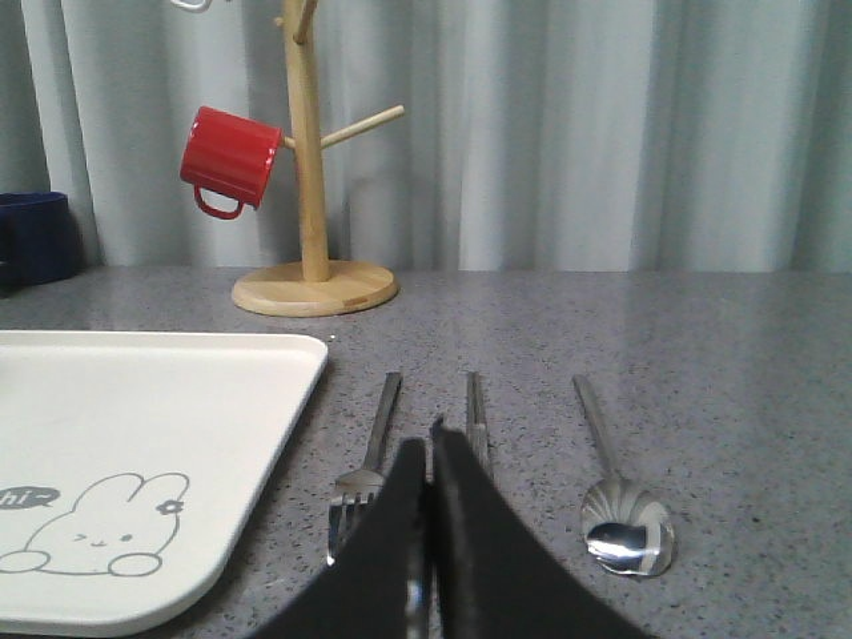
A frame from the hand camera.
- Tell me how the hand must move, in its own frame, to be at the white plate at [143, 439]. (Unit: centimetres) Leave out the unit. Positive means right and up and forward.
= -15.5, -12.2, 20.8
